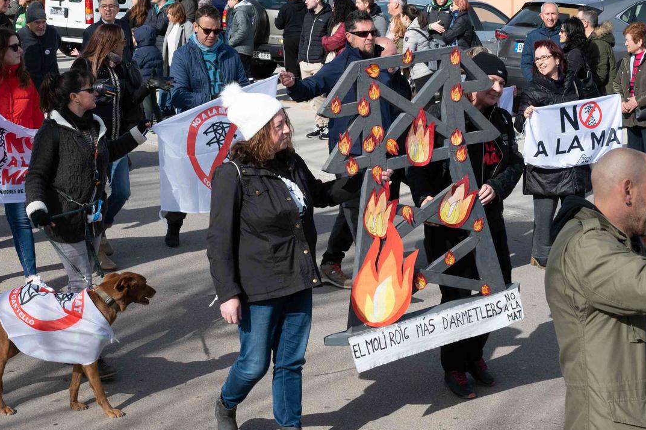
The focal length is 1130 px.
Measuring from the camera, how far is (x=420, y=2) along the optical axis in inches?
804

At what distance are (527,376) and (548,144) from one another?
2.51 m

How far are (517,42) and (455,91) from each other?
10.4 metres

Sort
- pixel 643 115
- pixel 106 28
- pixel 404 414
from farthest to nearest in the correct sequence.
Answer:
pixel 643 115 > pixel 106 28 > pixel 404 414

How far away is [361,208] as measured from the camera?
221 inches

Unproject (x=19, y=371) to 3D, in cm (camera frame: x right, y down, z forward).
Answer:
(-179, 92, 677)

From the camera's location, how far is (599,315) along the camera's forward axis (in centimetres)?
331

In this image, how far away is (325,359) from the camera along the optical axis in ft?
22.9

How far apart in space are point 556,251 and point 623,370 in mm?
404

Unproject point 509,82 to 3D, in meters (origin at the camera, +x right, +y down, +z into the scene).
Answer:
(2.48, -1.76, 14.97)

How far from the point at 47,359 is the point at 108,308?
1.37 ft

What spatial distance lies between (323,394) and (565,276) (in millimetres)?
3188

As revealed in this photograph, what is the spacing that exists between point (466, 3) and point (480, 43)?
0.93m

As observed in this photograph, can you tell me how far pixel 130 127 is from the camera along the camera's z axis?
8.19m

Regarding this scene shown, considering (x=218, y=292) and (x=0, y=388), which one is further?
(x=0, y=388)

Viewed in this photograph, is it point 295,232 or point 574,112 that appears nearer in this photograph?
point 295,232

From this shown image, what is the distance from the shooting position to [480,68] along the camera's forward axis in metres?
6.17

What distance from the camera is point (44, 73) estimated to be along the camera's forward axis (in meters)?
10.9

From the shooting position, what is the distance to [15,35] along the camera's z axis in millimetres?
8029

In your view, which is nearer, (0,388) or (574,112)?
(0,388)

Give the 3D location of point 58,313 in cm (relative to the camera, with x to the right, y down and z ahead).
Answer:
(-136, 50, 587)

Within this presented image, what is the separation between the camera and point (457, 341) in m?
5.98

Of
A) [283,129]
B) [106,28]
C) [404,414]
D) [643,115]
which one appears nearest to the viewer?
[283,129]
